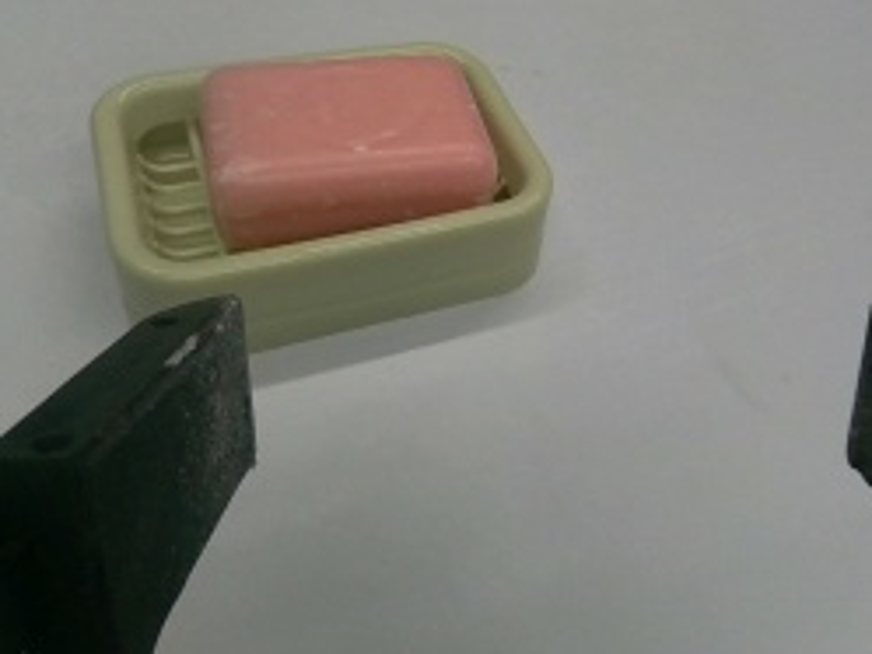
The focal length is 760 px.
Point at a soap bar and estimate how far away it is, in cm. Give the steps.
Pixel: (344, 145)
Edges: (209, 163), (481, 115)
Apparent span = sqrt((481 - 209)^2 + (163 - 115)^2) = 276 px
Physical span ≈ 7.5 cm
Depth = focal length * physical span / apparent span = 760 * 7.5 / 276 = 20.7 cm
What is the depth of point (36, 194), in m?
0.234
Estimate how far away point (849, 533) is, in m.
0.200
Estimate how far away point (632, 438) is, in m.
0.208
